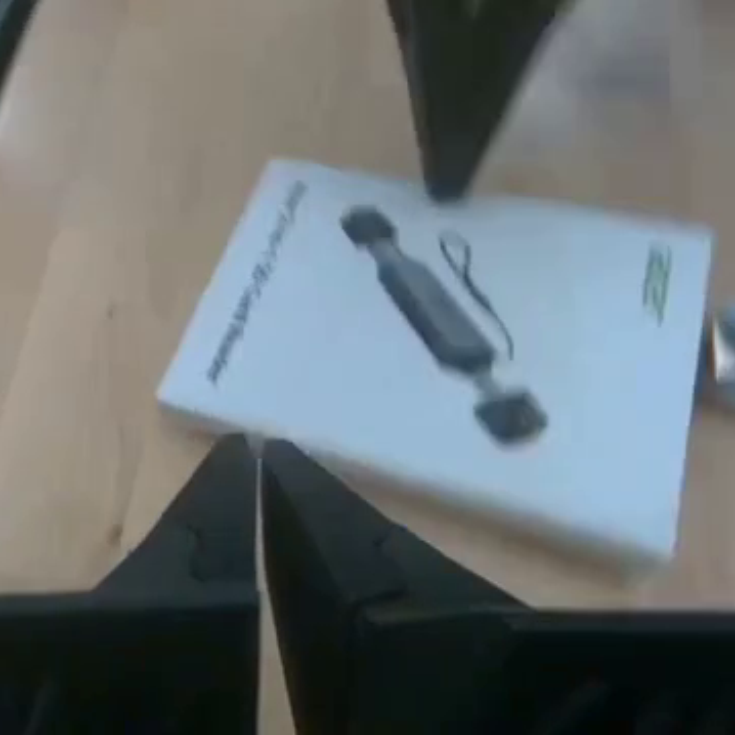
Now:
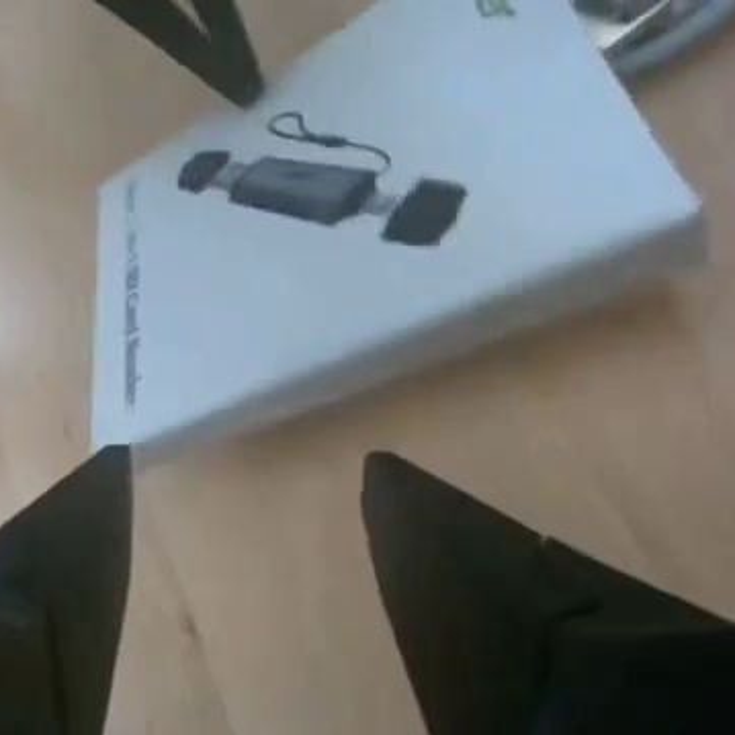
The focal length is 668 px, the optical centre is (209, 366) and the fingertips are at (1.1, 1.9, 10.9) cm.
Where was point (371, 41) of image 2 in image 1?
[559, 229]
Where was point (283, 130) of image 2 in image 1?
[450, 253]
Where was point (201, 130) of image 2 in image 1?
[385, 188]
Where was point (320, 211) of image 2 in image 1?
[440, 347]
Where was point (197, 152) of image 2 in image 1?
[371, 206]
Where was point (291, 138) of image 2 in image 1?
[452, 266]
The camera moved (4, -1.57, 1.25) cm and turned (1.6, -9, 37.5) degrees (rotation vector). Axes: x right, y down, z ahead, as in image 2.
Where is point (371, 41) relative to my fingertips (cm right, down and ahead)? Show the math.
In image 1: (559, 229)
Lens distortion: small
Without the rotation = (559, 229) rotated by (-1.6, 9, -37.5) degrees = (525, 4)
Shift in x = 525 - 371 = 154 px
Pixels from centre = 525 - 209 = 316 px
Depth = (focal length × move right - pixels from centre × move ahead) / shift = (668 × 4 - 316 × 1.25) / 154 = (2672 - 395) / 154 = 2277 / 154 = 14.8 cm
Right of the camera = (x - centre x) × depth / focal length = (371 - 209) × 14.8 / 668 = 3.6 cm
Down from the camera = (y - centre y) × depth / focal length = (41 - 366) × 14.8 / 668 = -7.2 cm
From the fingertips = (right, down, depth) - fingertips = (3.6, -7.2, 14.8) - (1.1, 1.9, 10.9) = (2.5, -9.1, 3.9) cm
If I closed now, would that point be between the fingertips? no
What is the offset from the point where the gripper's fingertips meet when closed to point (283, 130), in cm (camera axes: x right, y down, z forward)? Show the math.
In image 1: (450, 253)
Lens distortion: small
Without the rotation = (450, 253) rotated by (-1.6, 9, -37.5) degrees = (444, 101)
Shift in x = 444 - 283 = 161 px
Pixels from centre = 444 - 209 = 235 px
Depth = (focal length × move right - pixels from centre × move ahead) / shift = (668 × 4 - 235 × 1.25) / 161 = (2672 - 293.75) / 161 = 2378.25 / 161 = 14.8 cm
Right of the camera = (x - centre x) × depth / focal length = (283 - 209) × 14.8 / 668 = 1.6 cm
Down from the camera = (y - centre y) × depth / focal length = (130 - 366) × 14.8 / 668 = -5.2 cm
From the fingertips = (right, down, depth) - fingertips = (1.6, -5.2, 14.8) - (1.1, 1.9, 10.9) = (0.5, -7.1, 3.9) cm
If I closed now, would that point be between the fingertips? no
